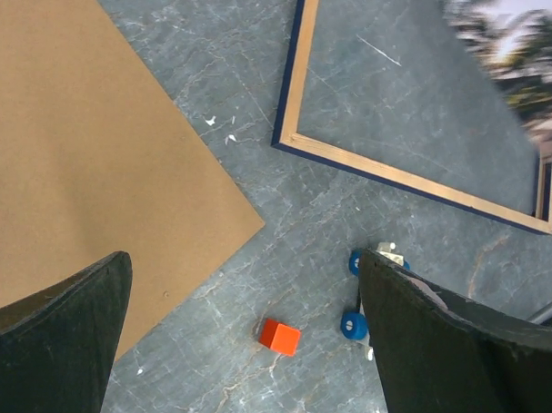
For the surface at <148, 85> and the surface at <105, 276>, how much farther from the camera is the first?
21.9 cm.
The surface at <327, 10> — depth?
43.6 cm.
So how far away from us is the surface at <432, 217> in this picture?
48.7 cm.
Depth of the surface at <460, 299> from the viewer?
9.8 cm.
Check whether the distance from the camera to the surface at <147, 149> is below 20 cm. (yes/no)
No.
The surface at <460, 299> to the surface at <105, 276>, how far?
9.9 cm.
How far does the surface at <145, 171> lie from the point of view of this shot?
32.9 cm.
